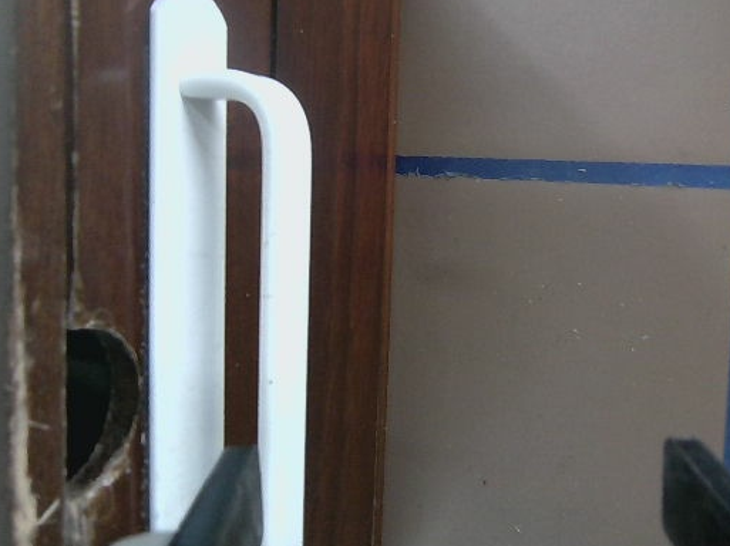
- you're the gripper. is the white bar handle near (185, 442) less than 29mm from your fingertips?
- Nope.
